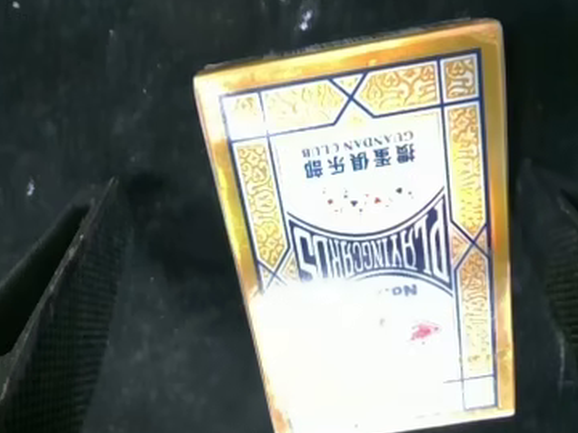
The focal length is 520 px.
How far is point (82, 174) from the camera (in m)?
0.13
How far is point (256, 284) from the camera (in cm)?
12.0
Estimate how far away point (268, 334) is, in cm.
12.4
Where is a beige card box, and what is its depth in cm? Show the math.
Pixel: (355, 127)
Opposite edges: (235, 256), (508, 215)
Apparent size = √((508 − 235)² + (256 − 215)²) = 276 px
Physical size ≈ 6.1 cm
Depth = focal length × physical size / apparent size = 520 × 6.1 / 276 = 11.5 cm
